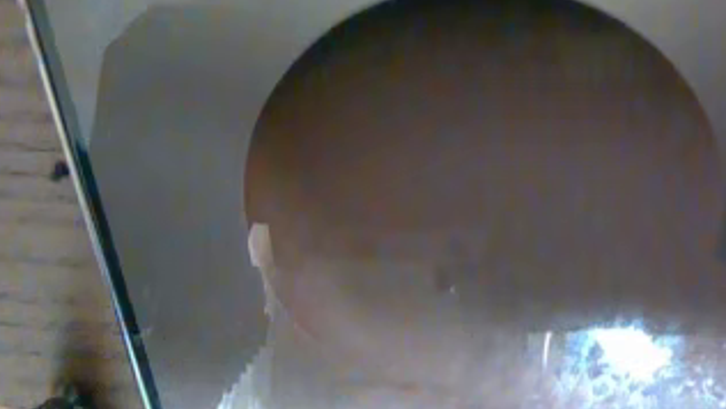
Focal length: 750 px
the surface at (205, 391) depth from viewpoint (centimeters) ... 9.3
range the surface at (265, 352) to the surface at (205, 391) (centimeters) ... 1.0
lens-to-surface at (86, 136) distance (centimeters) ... 8.1
